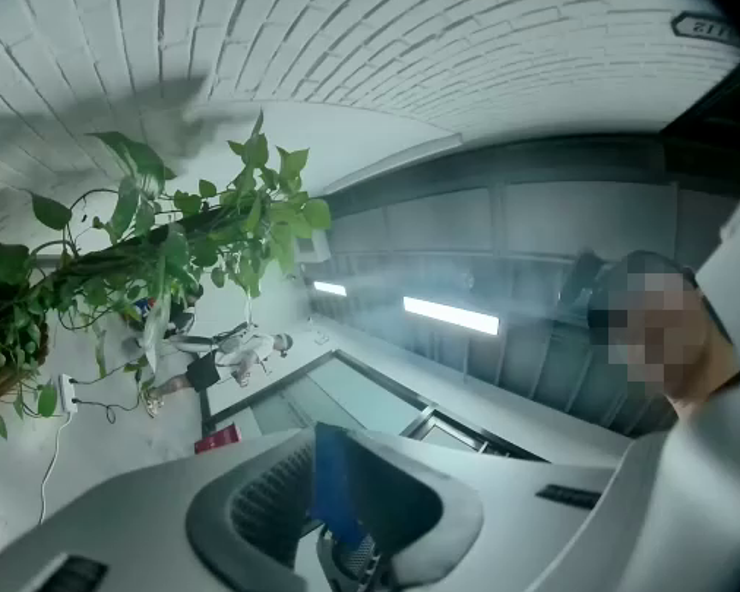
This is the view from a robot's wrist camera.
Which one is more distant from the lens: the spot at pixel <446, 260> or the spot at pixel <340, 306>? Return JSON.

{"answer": "spot at pixel <340, 306>"}

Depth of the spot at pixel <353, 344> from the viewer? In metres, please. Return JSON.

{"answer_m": 4.26}

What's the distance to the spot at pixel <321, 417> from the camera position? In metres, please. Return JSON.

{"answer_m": 2.82}

